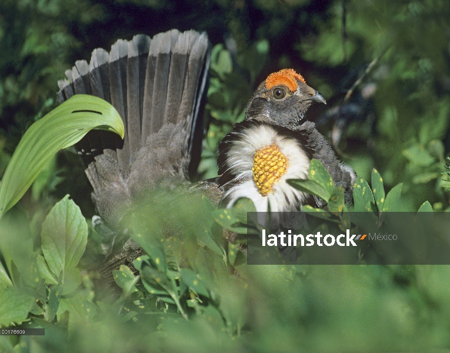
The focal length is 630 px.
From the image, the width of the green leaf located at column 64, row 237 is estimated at 41mm.
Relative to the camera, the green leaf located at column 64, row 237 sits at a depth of 555mm.
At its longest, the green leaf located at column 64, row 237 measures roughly 78mm.
